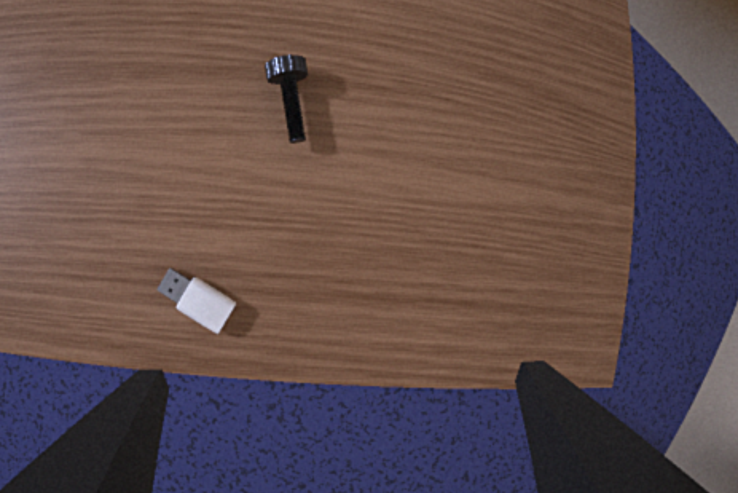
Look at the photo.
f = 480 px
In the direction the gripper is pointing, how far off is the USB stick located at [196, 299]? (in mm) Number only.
106
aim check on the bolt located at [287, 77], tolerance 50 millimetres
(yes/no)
Yes.
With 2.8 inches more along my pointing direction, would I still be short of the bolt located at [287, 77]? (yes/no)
Yes.
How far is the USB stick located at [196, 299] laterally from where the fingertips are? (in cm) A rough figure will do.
6 to the left
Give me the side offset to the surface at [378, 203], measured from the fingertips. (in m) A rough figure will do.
0.02 to the right
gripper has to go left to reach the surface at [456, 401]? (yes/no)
No.
